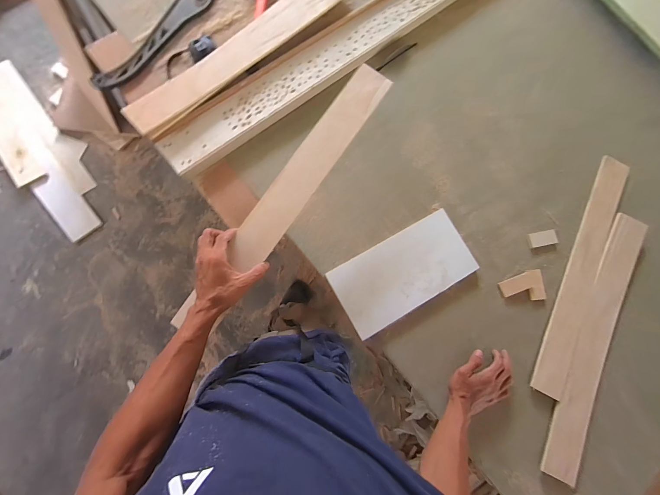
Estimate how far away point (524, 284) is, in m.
0.686
